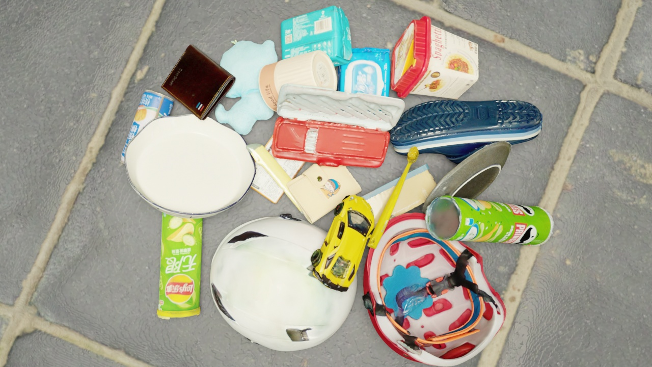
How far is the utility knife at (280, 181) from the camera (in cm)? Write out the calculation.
Edges: (247, 149), (310, 219)
Real span parallel to the image plane ≈ 16.2 cm
Span in pixels = sqrt((310 - 247)^2 + (219 - 149)^2) = 94 px
Focal length ≈ 470 px
Distance from the camera = focal length * real span / span in pixels = 470 * 16.2 / 94 = 81.0 cm
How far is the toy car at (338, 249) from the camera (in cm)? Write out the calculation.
Edges: (365, 201), (324, 285)
Real span parallel to the image plane ≈ 14.4 cm
Span in pixels = sqrt((365 - 324)^2 + (285 - 201)^2) = 93 px
Distance from the camera = focal length * real span / span in pixels = 470 * 14.4 / 93 = 72.8 cm
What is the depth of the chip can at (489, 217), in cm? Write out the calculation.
Edges: (424, 216), (553, 224)
Real span parallel to the image plane ≈ 21.0 cm
Span in pixels = sqrt((553 - 424)^2 + (224 - 216)^2) = 129 px
Distance from the camera = focal length * real span / span in pixels = 470 * 21.0 / 129 = 76.5 cm
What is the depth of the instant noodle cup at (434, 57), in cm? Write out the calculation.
Edges: (391, 57), (478, 57)
Real span parallel to the image plane ≈ 15.1 cm
Span in pixels = 478 - 391 = 87 px
Distance from the camera = focal length * real span / span in pixels = 470 * 15.1 / 87 = 81.6 cm
